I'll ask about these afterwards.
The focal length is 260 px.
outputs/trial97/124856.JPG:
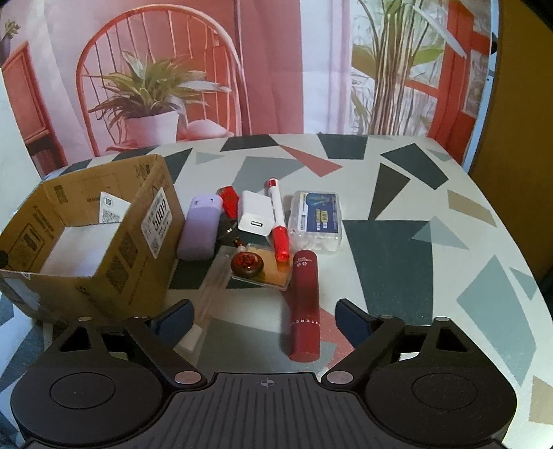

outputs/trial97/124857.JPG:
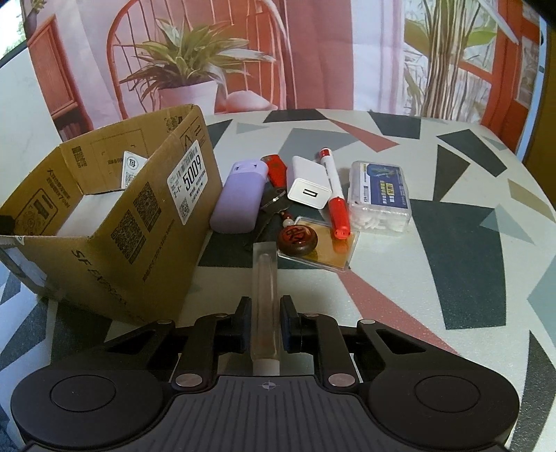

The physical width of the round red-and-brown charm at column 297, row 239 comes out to 0.031 m.
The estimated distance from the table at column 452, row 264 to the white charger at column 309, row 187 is 0.144 m.
